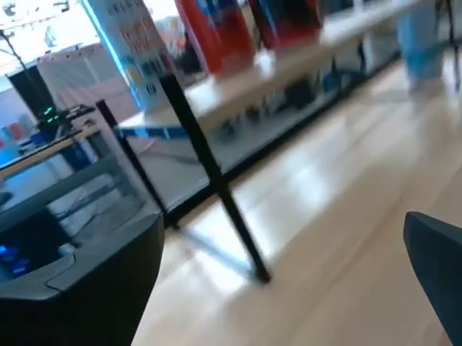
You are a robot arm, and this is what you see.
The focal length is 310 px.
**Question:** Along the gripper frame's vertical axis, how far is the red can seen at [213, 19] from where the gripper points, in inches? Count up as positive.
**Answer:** 3.9

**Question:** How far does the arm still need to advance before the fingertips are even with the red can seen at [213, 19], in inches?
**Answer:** 10.4

